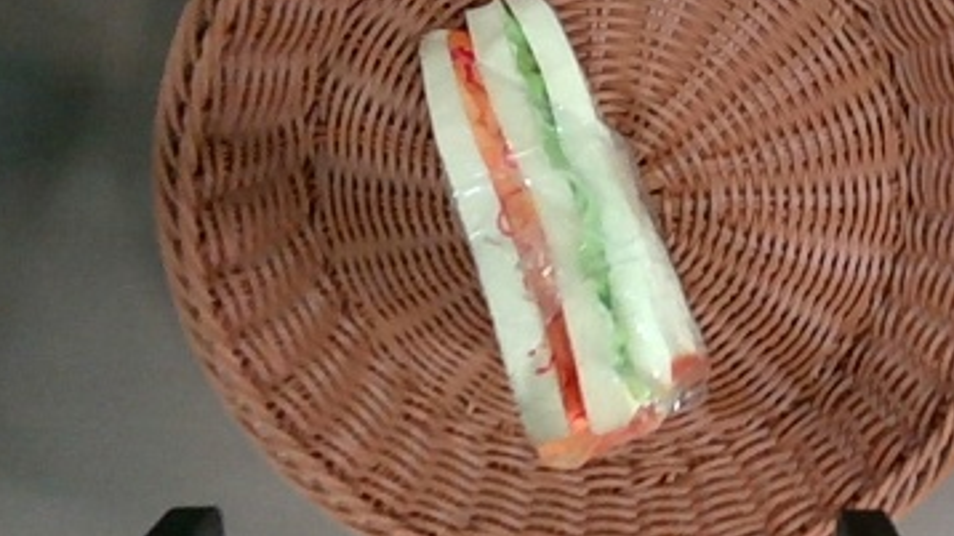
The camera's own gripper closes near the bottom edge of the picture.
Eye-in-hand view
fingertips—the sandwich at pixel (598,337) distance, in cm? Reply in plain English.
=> Measured from the fingertips, the sandwich at pixel (598,337) is 11.4 centimetres away.
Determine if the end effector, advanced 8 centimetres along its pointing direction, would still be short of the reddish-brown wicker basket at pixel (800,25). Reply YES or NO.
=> YES.
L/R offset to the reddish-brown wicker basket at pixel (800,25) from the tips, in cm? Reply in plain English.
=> The left/right gap between the gripper fingers and the reddish-brown wicker basket at pixel (800,25) measures 7.6 centimetres right.
